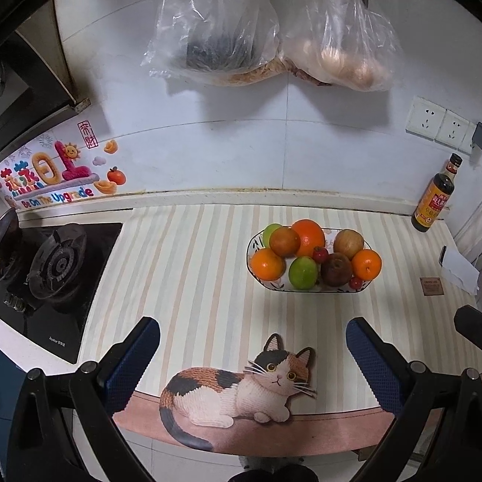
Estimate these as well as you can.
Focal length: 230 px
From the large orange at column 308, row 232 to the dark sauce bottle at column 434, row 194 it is 364 mm.
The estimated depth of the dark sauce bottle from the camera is 421 mm.
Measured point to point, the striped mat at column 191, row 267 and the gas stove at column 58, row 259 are 433 mm apart.
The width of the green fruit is 56 mm.
